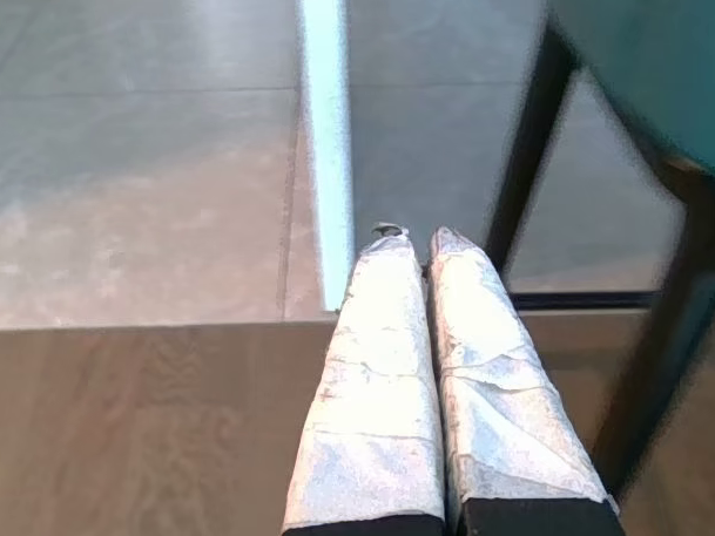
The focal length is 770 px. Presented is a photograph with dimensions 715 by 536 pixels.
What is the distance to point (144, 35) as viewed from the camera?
165.3cm

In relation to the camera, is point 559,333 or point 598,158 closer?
point 559,333

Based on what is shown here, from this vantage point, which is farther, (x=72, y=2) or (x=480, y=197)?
(x=72, y=2)

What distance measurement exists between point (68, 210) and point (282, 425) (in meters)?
0.56

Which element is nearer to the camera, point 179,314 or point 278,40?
point 179,314

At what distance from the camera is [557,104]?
65.9 cm

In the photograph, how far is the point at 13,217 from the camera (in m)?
1.21

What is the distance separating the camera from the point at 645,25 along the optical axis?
338 millimetres

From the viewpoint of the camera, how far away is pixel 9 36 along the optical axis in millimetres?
1668

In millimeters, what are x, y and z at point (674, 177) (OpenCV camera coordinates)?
(149, -42, 358)

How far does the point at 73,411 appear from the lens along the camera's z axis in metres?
0.93

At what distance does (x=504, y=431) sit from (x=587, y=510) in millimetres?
14

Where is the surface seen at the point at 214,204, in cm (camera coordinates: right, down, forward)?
(-22.7, -10.1, 122.3)

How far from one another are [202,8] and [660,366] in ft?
5.03

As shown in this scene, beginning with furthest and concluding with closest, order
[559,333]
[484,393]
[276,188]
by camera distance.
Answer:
[276,188]
[559,333]
[484,393]

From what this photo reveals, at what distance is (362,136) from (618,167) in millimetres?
432

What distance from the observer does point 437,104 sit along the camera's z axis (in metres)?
1.40

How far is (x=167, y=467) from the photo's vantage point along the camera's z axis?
2.838ft

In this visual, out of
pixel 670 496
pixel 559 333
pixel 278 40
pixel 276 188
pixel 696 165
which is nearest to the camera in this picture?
pixel 696 165

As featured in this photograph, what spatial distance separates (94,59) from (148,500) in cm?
106.1

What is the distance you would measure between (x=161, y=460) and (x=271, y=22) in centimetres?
110.1

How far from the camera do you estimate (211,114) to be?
55.72 inches

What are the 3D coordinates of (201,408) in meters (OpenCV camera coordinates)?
(-0.189, 0.173, 0.924)
